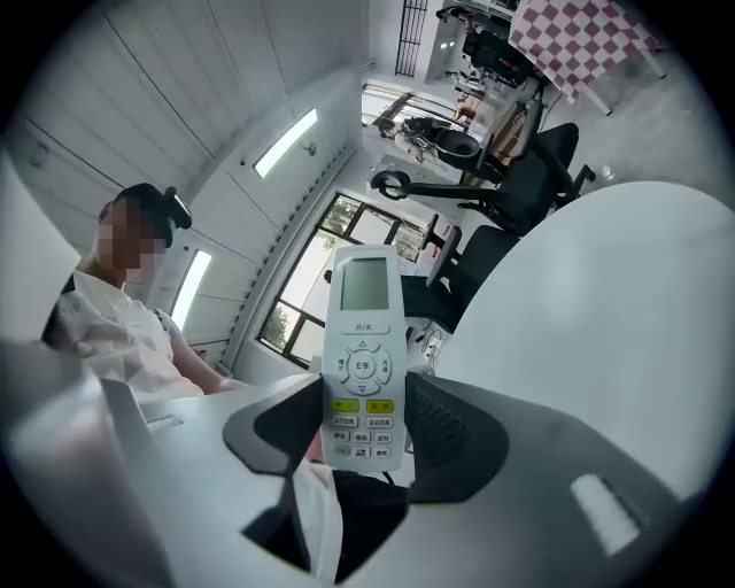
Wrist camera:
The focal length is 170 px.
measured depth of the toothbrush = Can't see any toothbrush
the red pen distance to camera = Red pen not found
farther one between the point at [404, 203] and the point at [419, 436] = The point at [404, 203]
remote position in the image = [362, 350]
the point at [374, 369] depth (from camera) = 8.9 centimetres
